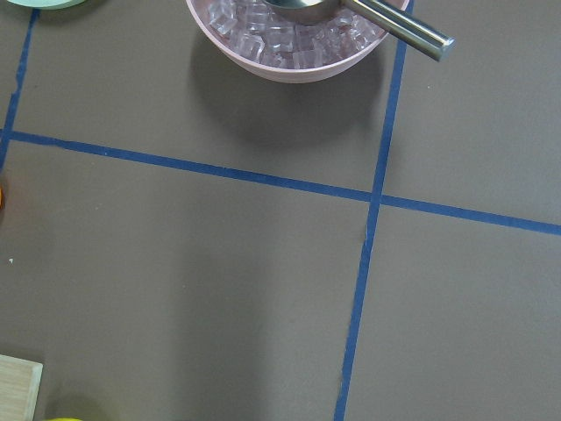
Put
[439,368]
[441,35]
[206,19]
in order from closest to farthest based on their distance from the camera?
[441,35] → [206,19] → [439,368]

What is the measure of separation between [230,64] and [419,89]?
202mm

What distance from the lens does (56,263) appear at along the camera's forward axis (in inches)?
16.72

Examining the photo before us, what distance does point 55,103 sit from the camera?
0.438m

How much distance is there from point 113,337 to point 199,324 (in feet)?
0.295

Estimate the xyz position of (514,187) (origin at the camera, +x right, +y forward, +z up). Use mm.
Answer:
(239, 415, 22)

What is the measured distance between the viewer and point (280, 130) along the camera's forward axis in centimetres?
42.8

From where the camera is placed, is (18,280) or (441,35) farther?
(18,280)

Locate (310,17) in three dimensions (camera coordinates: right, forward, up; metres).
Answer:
(0.026, 0.366, 0.173)

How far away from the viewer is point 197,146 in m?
0.430

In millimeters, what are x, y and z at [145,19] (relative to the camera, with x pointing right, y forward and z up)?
(-148, 443, 207)

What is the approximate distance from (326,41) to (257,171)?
143 mm

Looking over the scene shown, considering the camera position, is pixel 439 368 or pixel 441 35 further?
pixel 439 368

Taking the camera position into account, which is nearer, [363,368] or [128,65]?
[363,368]

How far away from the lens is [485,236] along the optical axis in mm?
412

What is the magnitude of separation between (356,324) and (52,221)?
1.100 feet

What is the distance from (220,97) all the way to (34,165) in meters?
0.212

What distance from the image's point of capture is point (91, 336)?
417 millimetres

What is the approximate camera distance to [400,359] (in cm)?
40.6

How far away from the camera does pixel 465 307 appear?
408 millimetres

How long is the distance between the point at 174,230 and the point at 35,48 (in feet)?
0.838

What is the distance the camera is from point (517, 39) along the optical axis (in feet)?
1.402

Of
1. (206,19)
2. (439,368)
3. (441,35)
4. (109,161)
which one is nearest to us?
(441,35)
